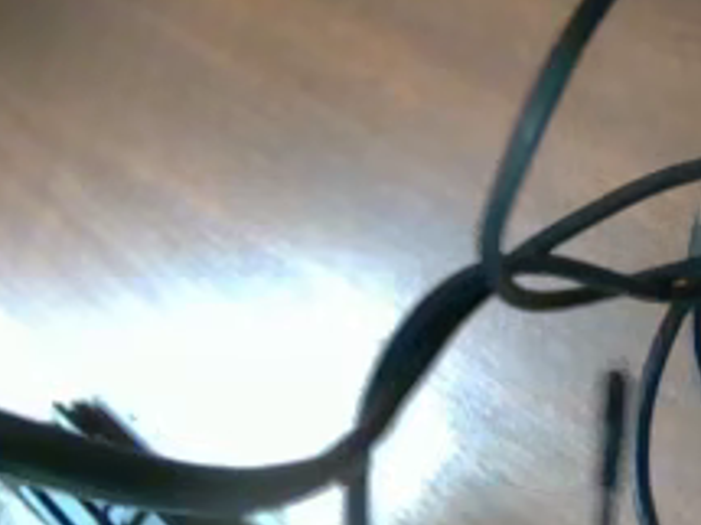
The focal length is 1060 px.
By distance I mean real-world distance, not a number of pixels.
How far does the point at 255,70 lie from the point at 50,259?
0.665 ft

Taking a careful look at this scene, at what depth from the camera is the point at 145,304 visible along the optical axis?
2.042 ft

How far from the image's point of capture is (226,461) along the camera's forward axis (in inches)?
22.35

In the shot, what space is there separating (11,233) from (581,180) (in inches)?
16.71

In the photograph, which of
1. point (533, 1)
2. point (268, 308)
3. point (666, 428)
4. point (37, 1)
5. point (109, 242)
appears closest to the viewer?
point (666, 428)

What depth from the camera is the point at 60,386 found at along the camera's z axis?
2.202 feet

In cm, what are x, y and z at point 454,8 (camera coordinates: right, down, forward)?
(5.0, -11.9, 49.1)

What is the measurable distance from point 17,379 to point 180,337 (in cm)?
15.7

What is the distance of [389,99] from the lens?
0.513m

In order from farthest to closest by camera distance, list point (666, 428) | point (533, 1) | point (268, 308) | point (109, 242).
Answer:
1. point (109, 242)
2. point (268, 308)
3. point (533, 1)
4. point (666, 428)

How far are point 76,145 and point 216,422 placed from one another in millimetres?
215

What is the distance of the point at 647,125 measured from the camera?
0.418 metres

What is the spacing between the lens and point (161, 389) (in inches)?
23.92

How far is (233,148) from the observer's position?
0.585 m

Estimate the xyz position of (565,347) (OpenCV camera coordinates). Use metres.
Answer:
(0.090, 0.035, 0.435)

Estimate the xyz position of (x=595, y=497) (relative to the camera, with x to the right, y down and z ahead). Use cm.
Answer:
(9.9, 9.5, 42.2)

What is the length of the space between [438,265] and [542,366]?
0.237 ft

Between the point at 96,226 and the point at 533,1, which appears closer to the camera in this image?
the point at 533,1

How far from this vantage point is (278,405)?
545mm

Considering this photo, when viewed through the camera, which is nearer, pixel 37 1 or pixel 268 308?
pixel 268 308

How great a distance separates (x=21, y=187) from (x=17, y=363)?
113mm

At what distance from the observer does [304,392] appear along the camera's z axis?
1.751ft

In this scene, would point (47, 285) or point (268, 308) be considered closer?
point (268, 308)
